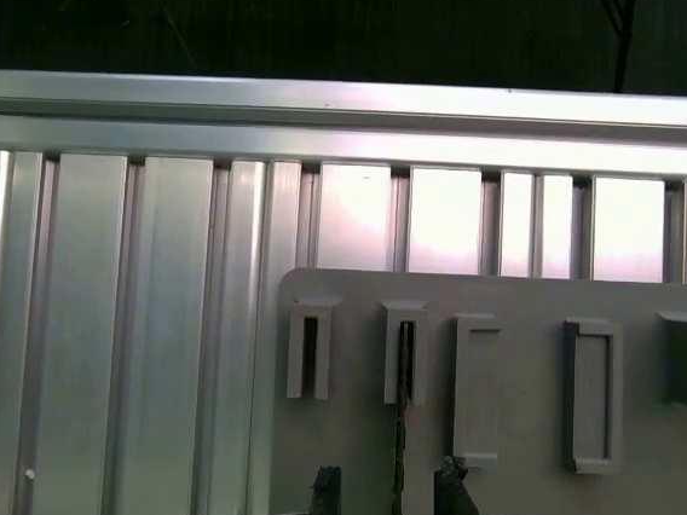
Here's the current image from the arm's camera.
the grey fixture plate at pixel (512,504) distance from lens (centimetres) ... 19.7
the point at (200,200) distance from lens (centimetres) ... 21.2
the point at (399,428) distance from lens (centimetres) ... 18.5
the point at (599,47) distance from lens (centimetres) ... 102.5
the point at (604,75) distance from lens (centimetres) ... 101.7
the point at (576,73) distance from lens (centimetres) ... 102.0
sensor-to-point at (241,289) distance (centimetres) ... 21.0
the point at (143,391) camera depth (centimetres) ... 20.7
